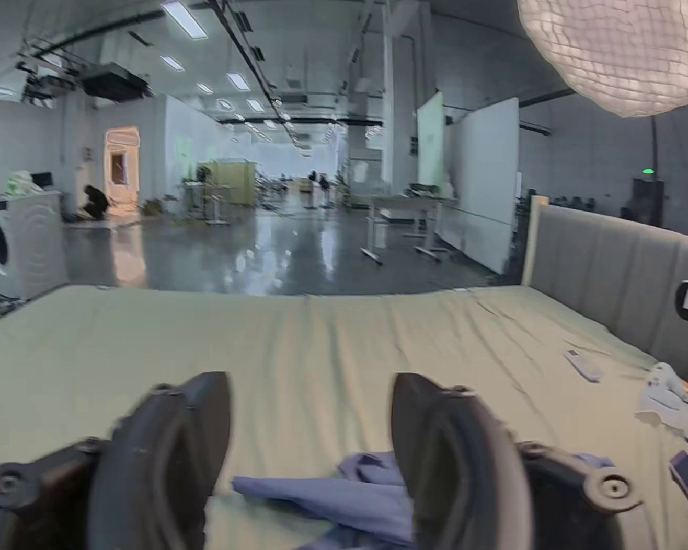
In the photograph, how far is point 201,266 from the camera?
9.639 feet

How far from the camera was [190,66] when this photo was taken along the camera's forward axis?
5419 millimetres

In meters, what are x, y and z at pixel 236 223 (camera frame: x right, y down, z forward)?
(-2.068, -0.981, 5.402)

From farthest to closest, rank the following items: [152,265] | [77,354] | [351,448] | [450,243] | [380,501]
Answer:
1. [450,243]
2. [152,265]
3. [77,354]
4. [351,448]
5. [380,501]

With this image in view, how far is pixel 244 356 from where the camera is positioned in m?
0.651

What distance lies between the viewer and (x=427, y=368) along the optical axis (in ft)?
2.124

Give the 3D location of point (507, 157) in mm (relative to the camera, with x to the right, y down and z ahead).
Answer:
(1641, -1105, 2522)

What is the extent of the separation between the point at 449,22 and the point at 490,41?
1.319 meters

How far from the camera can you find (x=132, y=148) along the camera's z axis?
5483 millimetres

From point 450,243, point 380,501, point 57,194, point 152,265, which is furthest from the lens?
point 450,243

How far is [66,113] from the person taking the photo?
4.161m

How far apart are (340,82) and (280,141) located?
247.3cm

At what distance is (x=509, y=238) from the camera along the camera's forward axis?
2.613 m

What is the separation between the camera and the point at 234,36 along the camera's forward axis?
13.084ft

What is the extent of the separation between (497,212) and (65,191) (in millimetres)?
8341

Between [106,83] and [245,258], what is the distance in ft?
18.471

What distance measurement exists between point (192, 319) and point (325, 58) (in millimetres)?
7915

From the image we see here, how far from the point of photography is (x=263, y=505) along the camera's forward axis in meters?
0.310

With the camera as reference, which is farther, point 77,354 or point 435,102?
point 435,102

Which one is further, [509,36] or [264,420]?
[509,36]

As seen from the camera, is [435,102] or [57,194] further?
[435,102]

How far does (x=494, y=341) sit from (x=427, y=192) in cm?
307.0

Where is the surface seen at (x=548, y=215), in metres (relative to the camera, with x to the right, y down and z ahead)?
(0.830, -0.215, 1.012)
